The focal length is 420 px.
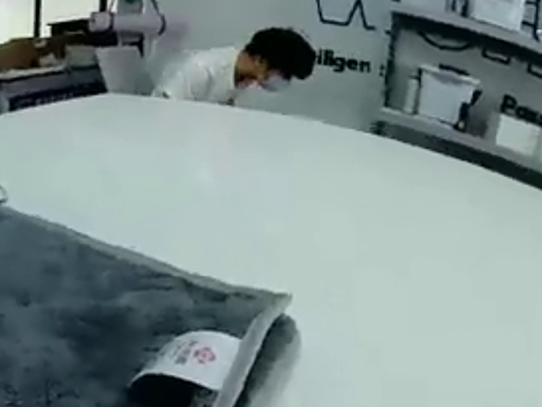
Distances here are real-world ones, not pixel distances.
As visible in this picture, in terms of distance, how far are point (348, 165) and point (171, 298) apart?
0.470 metres

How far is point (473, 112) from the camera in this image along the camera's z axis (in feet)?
7.685

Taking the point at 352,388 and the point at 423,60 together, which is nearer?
the point at 352,388

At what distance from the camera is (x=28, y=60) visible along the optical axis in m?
2.551

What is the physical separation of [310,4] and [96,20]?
1.320m

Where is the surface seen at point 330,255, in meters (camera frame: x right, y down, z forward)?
(0.053, 0.045, 0.366)

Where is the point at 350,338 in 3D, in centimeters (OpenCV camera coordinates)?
(5.3, 8.6, 25.8)

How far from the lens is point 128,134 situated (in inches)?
28.39

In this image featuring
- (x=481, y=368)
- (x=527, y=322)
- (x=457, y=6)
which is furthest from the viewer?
(x=457, y=6)

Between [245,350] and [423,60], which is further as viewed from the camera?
[423,60]

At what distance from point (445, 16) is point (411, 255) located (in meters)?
1.771

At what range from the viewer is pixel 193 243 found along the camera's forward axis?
353 millimetres

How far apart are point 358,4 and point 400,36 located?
1.075 feet

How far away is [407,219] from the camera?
47.9cm

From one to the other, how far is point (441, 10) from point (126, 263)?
2052 millimetres

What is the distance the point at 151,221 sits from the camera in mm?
386

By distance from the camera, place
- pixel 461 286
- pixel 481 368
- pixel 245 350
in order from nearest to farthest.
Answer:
pixel 245 350
pixel 481 368
pixel 461 286

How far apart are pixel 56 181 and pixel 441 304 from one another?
1.447 feet

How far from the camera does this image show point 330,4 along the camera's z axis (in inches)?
97.80

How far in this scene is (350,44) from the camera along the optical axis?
8.282 feet

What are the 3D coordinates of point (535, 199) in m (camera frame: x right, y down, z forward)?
(0.538, -0.034, 0.735)

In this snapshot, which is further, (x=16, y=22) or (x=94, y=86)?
(x=16, y=22)

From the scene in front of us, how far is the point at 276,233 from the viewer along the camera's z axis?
0.393m
